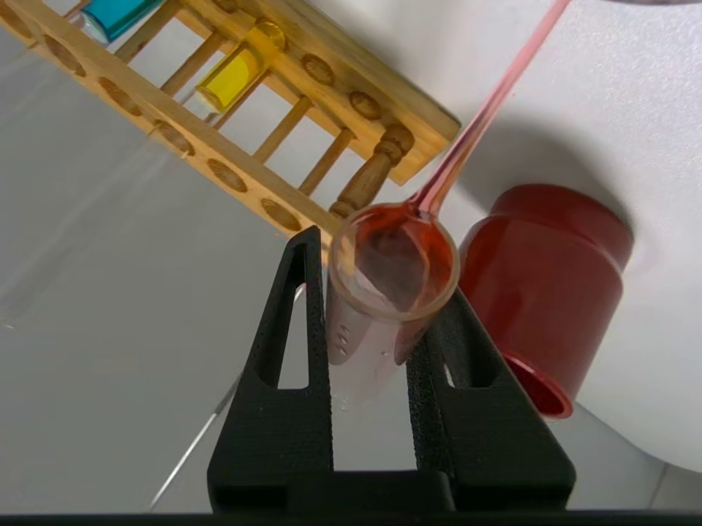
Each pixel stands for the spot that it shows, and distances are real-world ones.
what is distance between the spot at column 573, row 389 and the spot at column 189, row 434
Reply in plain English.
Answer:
I get 0.302 m.
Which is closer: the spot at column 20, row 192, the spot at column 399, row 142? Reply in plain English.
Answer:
The spot at column 399, row 142 is closest.
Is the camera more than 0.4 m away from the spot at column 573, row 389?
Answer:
No.
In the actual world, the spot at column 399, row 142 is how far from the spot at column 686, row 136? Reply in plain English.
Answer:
My estimate is 0.115 m.
